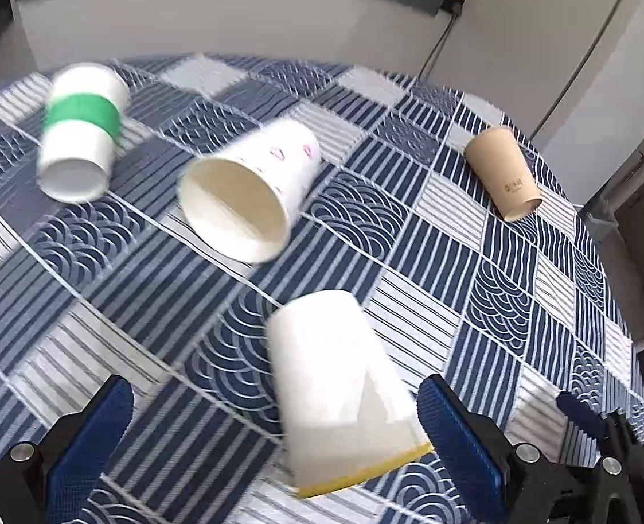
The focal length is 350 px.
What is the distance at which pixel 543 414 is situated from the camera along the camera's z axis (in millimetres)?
240

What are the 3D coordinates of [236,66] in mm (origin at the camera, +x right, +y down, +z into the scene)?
(-92, -231, 362)

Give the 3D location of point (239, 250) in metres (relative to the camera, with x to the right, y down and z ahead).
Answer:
(-0.054, -0.008, 0.227)

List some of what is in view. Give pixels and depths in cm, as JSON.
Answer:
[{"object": "tan cup", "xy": [504, 175], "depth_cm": 32.4}, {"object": "green-banded cup", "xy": [82, 132], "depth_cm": 18.3}]

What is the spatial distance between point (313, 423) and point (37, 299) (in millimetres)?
185

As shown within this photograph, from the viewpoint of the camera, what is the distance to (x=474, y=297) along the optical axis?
0.913 ft

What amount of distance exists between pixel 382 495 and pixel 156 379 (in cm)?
14.9

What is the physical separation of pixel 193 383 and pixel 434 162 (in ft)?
1.051

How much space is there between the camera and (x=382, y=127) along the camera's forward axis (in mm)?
370

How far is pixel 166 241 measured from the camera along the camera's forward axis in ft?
0.724

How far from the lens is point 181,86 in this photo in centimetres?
31.6

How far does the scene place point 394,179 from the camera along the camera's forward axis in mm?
323

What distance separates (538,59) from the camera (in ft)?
2.080

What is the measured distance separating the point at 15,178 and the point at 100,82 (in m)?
0.111

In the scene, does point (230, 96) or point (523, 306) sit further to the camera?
point (230, 96)

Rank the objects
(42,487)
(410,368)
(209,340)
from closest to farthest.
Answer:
(42,487), (209,340), (410,368)

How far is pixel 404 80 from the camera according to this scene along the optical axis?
0.455 meters

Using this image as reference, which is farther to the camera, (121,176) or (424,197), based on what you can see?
(424,197)
